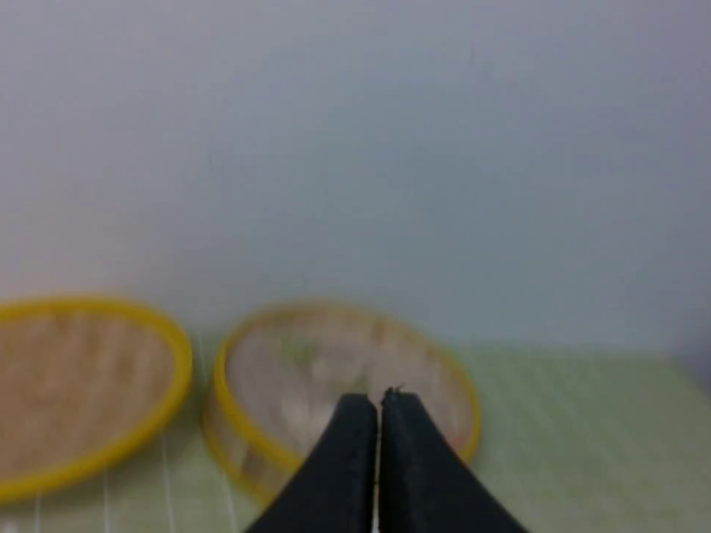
Is it the lid located at <31, 399> or the surface at <688, 263> that's farther from the camera?
The surface at <688, 263>.

Now find how far the lid located at <31, 399> is from the blurred basket located at <237, 414>.
16.4cm.

Is the surface at <4, 346> less than 87cm from the camera? Return a boolean.
True

Between the surface at <91, 499> and the surface at <594, 175>, which is nearer the lens?
The surface at <91, 499>.

